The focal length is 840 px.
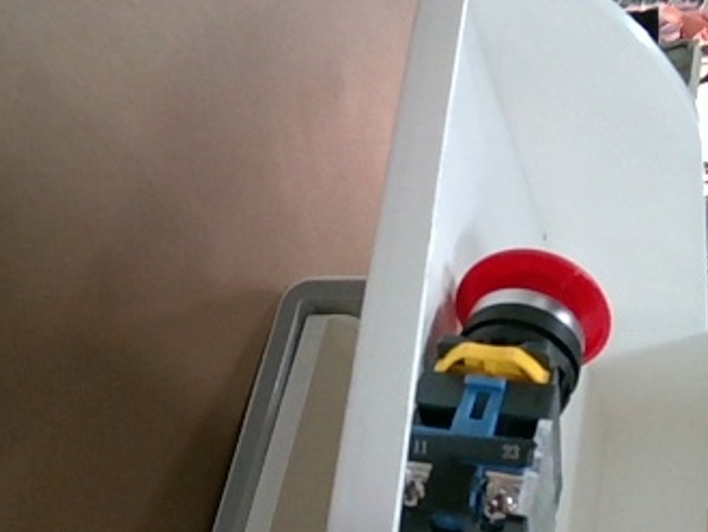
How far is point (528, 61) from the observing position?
0.831 ft

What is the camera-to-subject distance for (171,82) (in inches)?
13.45

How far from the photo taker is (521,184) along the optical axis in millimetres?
281

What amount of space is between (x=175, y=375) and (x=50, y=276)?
0.081 meters

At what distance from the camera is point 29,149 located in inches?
10.83

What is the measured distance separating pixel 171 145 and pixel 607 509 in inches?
8.95

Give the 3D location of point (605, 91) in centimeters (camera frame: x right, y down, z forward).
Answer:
(7.9, -5.4, 26.2)

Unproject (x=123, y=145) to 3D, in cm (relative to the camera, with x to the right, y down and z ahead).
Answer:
(-8.4, -4.4, 31.6)

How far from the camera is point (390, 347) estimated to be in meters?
0.156

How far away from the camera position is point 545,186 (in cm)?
28.6

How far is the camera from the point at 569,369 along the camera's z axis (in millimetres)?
201

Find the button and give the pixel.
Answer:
(498, 410)

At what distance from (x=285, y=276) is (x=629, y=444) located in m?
0.190

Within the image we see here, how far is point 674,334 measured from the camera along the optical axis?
1.072 feet

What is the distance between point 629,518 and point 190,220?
216 millimetres

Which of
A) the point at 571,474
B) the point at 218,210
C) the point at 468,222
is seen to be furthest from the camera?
the point at 218,210

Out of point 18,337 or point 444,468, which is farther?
point 18,337

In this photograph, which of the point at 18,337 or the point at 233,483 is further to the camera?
the point at 233,483
